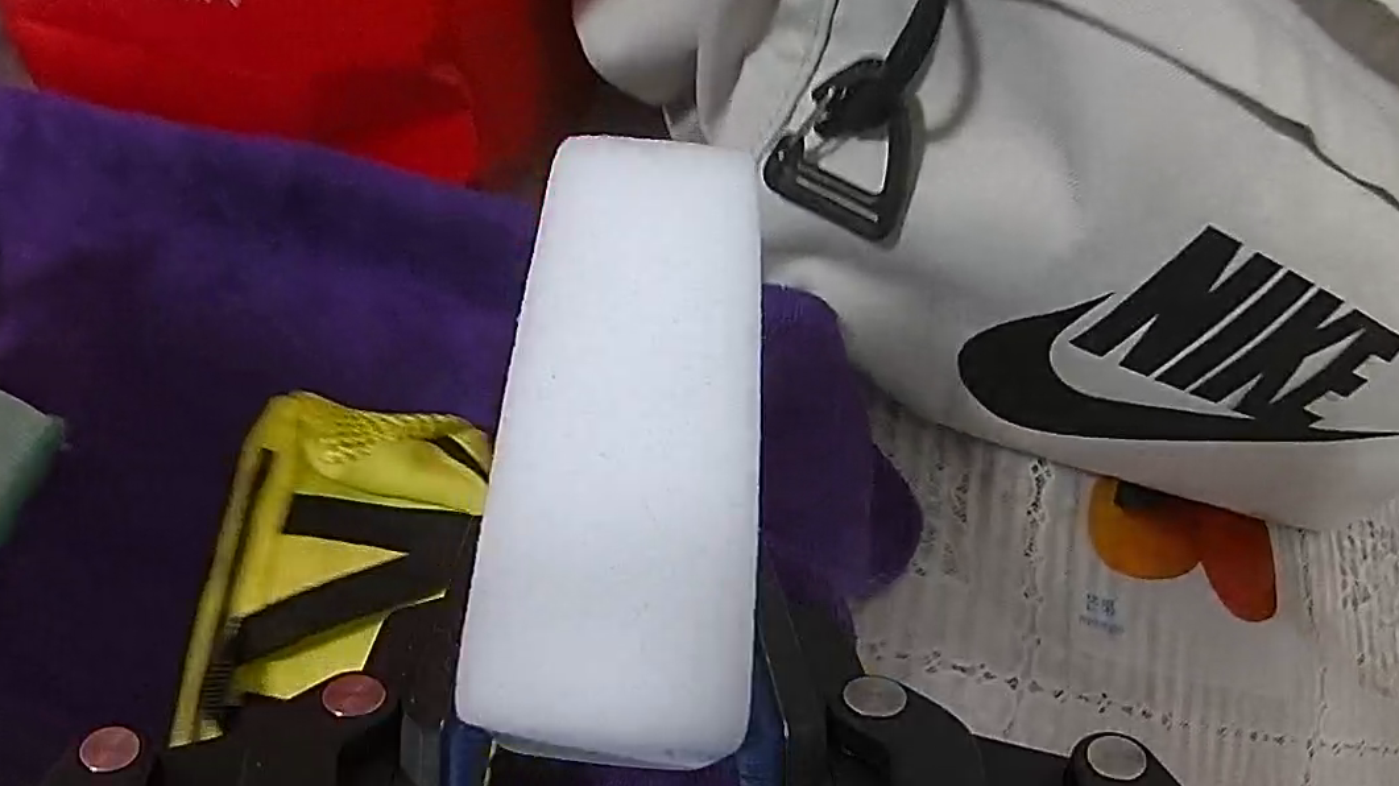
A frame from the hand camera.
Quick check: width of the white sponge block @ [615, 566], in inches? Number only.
1.1
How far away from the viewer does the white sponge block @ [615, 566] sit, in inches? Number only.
3.2
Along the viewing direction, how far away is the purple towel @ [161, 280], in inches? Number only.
8.8
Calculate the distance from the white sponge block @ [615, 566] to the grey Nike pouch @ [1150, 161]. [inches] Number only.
5.4
